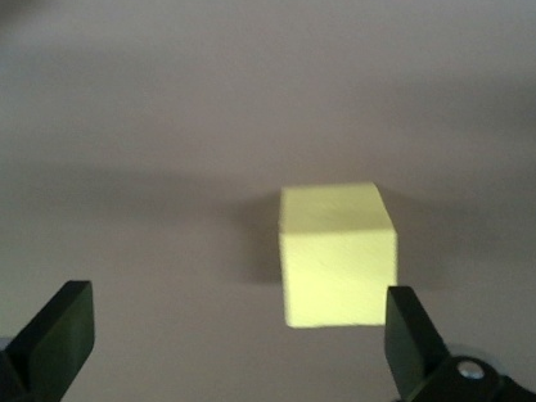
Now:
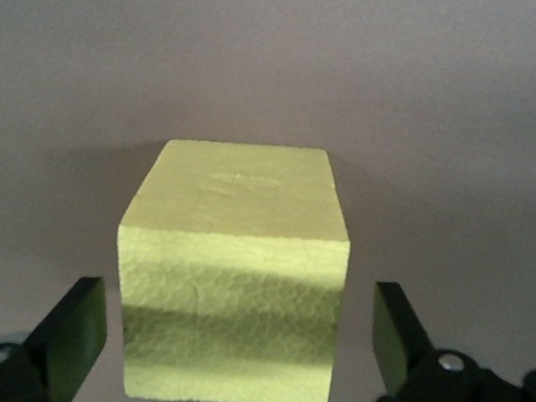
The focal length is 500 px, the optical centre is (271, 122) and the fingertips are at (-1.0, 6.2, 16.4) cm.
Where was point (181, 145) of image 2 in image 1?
[288, 189]
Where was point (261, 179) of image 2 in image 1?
[341, 203]
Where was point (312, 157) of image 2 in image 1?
[366, 186]
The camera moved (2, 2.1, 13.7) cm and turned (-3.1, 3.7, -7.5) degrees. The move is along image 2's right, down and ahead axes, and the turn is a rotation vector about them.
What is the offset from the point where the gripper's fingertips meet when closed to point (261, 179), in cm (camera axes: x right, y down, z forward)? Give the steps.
Same point in image 1: (341, 203)
Lens distortion: small
Corrected for the turn = (341, 203) rotated by (3.1, -3.7, 7.5) degrees = (299, 181)
Shift in x = 299 - 261 = 38 px
Pixels from centre = 299 - 271 = 28 px
Depth = (focal length · move right - pixels from centre · move ahead) / shift = (500 · 2 - 28 · 13.7) / 38 = (1000 - 383.6) / 38 = 616.4 / 38 = 16.2 cm
Right of the camera = (x - centre x) · depth / focal length = (261 - 271) · 16.2 / 500 = -0.3 cm
Down from the camera = (y - centre y) · depth / focal length = (179 - 122) · 16.2 / 500 = 1.8 cm
From the fingertips = (right, down, depth) - fingertips = (-0.3, 1.8, 16.2) - (-1.0, 6.2, 16.4) = (0.7, -4.4, -0.2) cm
Between the fingers? no
